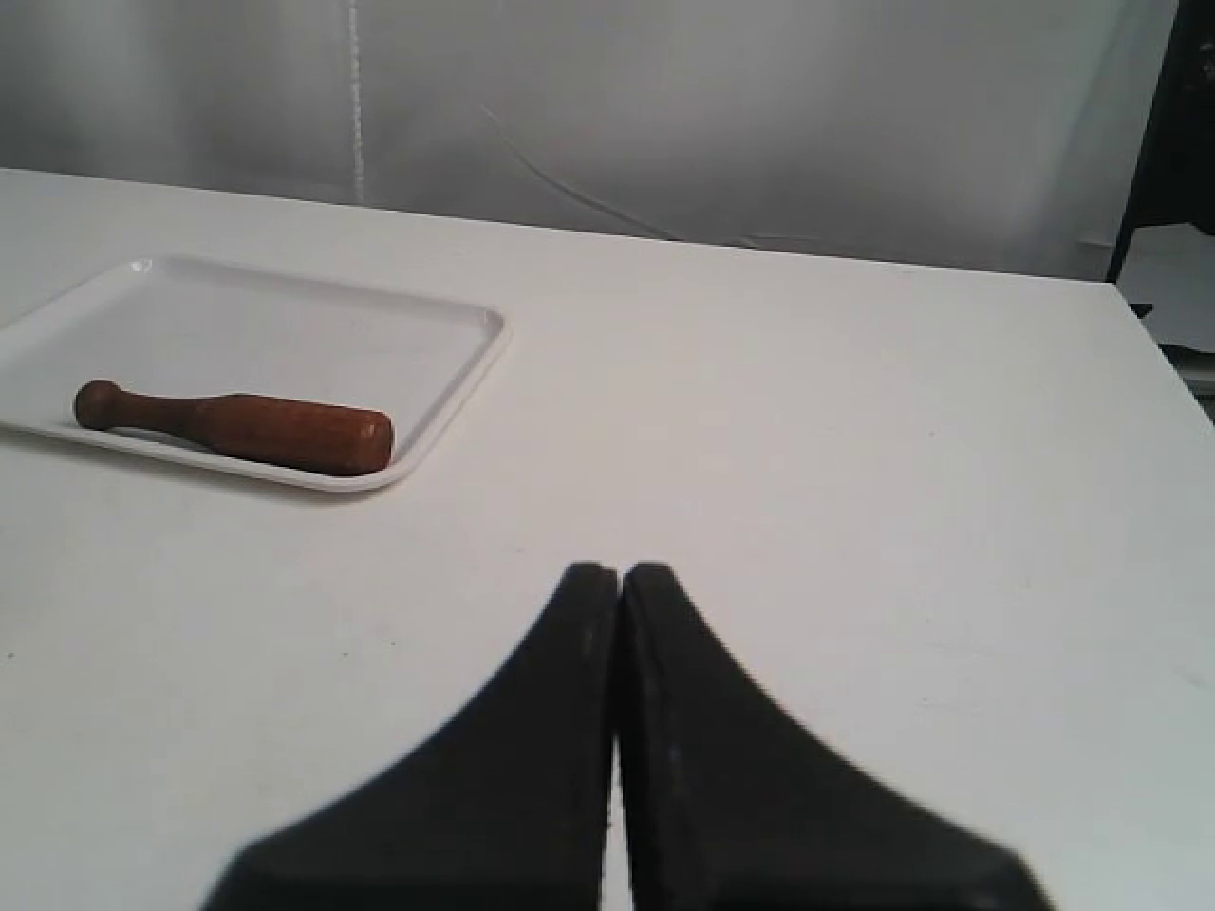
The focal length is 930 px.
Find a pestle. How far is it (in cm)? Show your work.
Location: (236, 424)
Edges: (72, 407), (391, 447)
Apparent size = sqrt((391 - 72)**2 + (447 - 407)**2) = 321 px
Real size ~ 15.4 cm
Depth = focal length * real size / apparent size = 930 * 15.4 / 321 = 44.6 cm
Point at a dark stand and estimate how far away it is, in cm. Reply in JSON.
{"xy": [1170, 171], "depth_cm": 77.1}
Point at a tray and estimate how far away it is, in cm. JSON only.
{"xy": [247, 316], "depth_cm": 57.3}
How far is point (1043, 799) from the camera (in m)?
0.320
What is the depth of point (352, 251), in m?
0.665
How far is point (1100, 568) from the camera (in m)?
0.425
